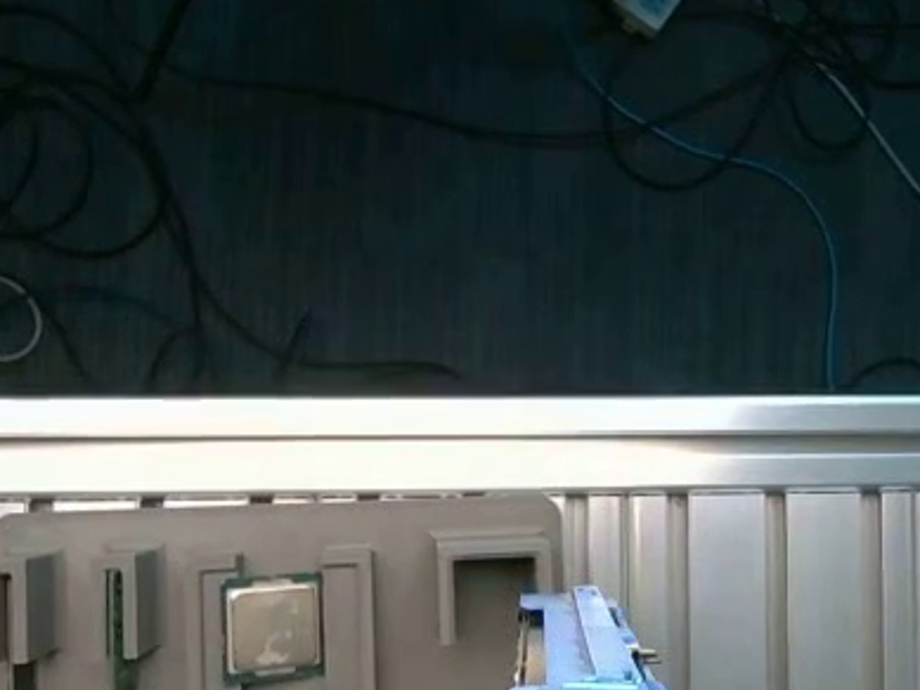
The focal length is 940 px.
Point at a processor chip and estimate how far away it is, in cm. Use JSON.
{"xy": [275, 608], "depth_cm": 33.3}
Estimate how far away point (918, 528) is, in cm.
37.6
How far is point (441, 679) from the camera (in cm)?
34.4
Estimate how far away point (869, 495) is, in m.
0.376
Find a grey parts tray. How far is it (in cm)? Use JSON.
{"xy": [240, 684], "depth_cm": 33.0}
